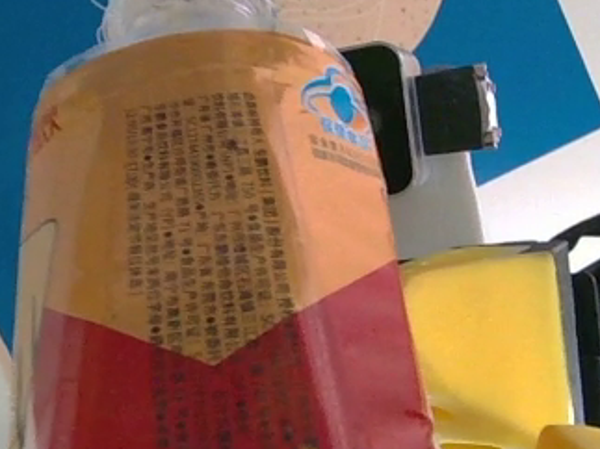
1. Point column 62, row 403 to point column 327, row 38, how far? Report lengths in inches. Number only.
24.8
2. How far away does point column 173, row 26 sit from the point where this was shot? Report lengths in inches. Number only.
4.2
3. i need the depth for point column 156, row 65
Report lengths in inches. Number only.
3.9
4. Could you estimate how far point column 428, row 292 is from the camera? Report lengths in inches. Number only.
4.5
5. What distance separates point column 158, row 316 from the camera? Report lengths in inches. Number only.
3.2
